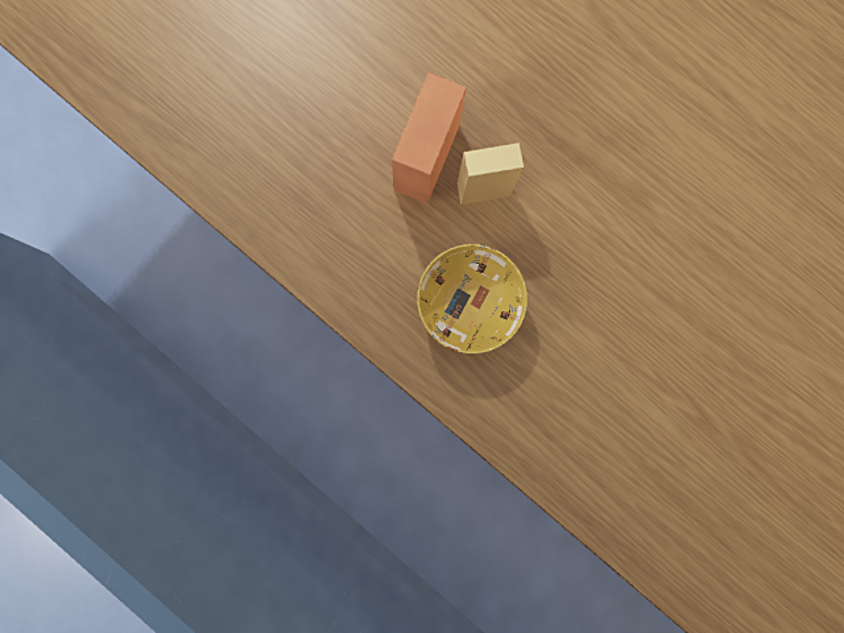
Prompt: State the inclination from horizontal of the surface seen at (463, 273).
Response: About 40°.

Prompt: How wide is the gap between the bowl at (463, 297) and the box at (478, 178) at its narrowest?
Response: About 62 mm.

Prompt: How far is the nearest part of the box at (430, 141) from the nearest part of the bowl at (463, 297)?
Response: About 73 mm.

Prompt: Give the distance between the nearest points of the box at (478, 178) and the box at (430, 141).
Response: About 24 mm.

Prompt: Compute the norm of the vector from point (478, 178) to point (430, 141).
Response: About 67 mm.

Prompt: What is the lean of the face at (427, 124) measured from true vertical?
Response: About 90°.

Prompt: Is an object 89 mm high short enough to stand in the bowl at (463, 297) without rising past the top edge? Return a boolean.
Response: False

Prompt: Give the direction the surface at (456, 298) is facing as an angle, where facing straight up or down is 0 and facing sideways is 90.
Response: About 0°.

